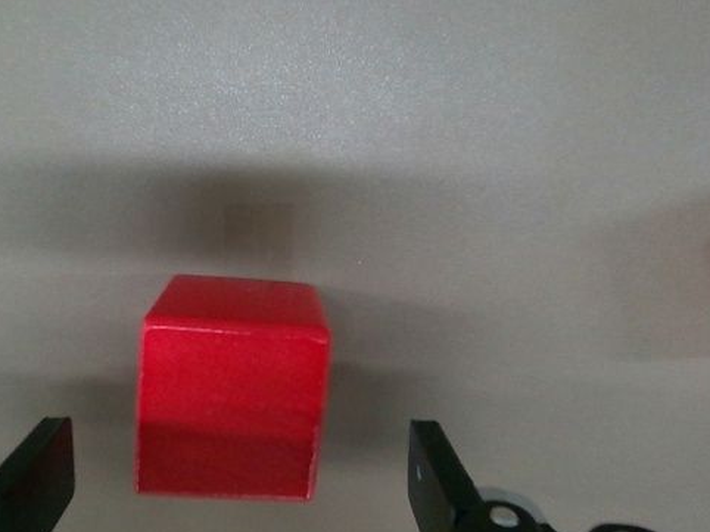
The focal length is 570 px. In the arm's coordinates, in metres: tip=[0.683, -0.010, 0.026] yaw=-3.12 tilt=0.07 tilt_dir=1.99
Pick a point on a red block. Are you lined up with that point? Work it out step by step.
Red block: pixel (233, 380)
Spot straight below the gripper: (242, 433)
Gap right in the image ≈ 0.000 m
Gap up in the image ≈ 0.029 m
Image right, in the arm's axes = (cos(yaw), sin(yaw)) = (cos(-3.12), sin(-3.12)) = (-1.000, -0.022)
Image up, in the arm's axes = (-sin(yaw), cos(yaw)) = (0.022, -1.000)
Move = gap right · image right + gap up · image up = 0.000 · (-1.000, -0.022) + 0.029 · (0.022, -1.000) = (0.001, -0.029) m
Target = tip + move = (0.683, -0.010) + (0.001, -0.029) = (0.684, -0.039) m
Distance to move = √(0.001² + (-0.029)²) = 0.029 m
Lined up (within 0.02 m)? 0.029 ≥ 0.02, so no
